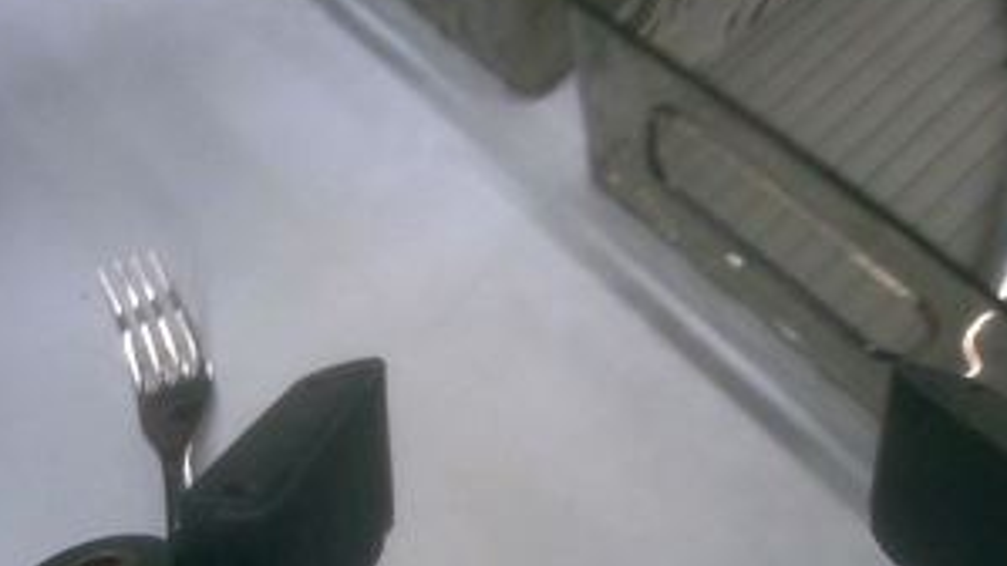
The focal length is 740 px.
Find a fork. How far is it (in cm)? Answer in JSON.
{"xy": [170, 372], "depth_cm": 23.1}
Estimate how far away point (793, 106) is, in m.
0.244
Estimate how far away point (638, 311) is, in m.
0.223
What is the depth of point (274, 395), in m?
0.224
